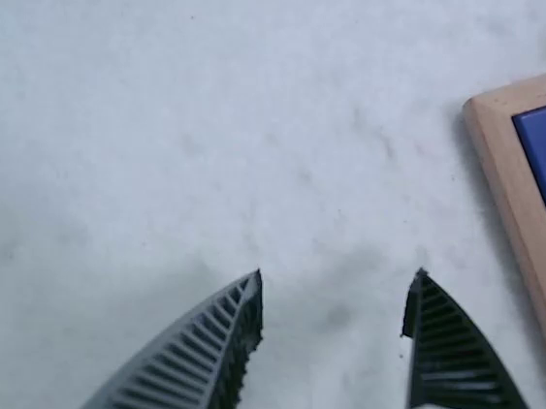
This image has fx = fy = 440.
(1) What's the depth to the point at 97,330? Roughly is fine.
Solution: 16 cm
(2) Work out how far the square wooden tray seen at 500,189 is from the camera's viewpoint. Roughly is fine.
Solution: 14 cm
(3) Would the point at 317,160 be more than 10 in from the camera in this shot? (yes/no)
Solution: no
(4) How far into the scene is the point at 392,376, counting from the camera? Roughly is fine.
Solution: 14 cm
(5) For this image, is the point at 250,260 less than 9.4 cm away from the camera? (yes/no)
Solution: no
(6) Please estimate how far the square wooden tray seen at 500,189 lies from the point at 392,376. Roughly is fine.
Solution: 7 cm
